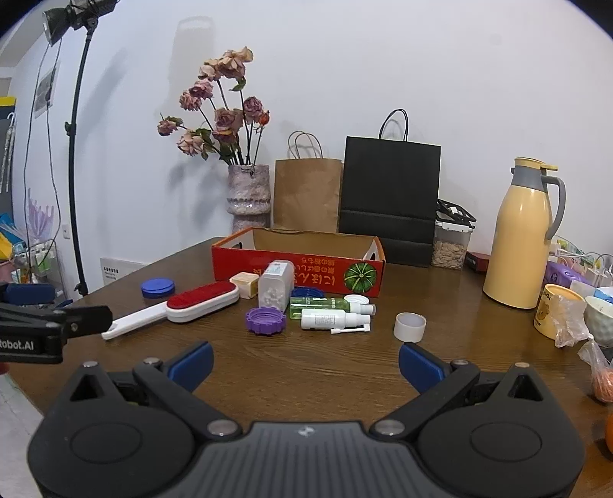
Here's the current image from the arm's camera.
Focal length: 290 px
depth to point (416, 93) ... 67.1 cm.
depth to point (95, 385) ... 6.5 cm.
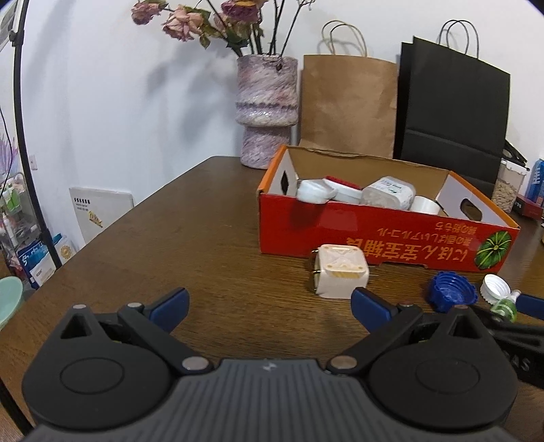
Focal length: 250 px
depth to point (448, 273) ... 21.1 cm.
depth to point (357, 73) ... 42.9 cm.
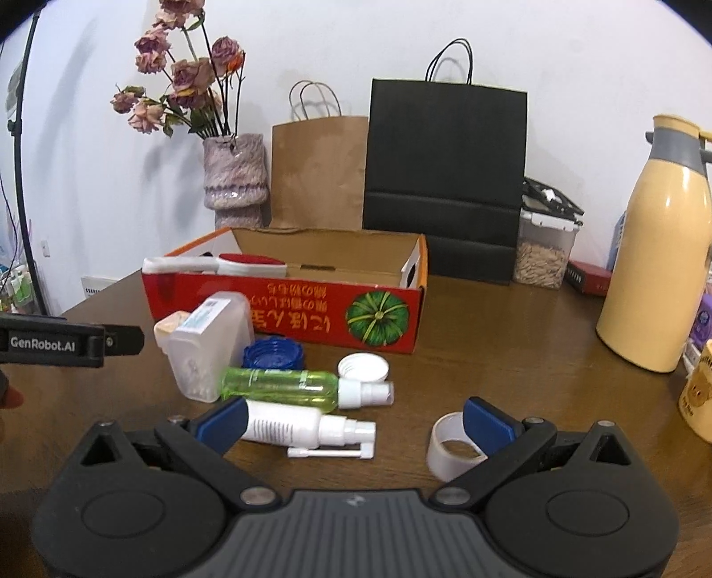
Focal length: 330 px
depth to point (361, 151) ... 52.8 cm.
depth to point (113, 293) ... 45.2 cm.
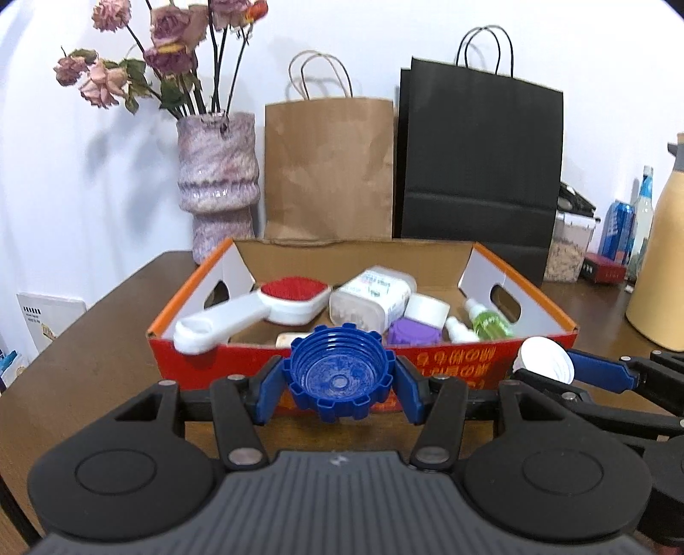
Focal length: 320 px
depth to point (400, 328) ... 30.3 cm.
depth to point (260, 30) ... 41.1 cm.
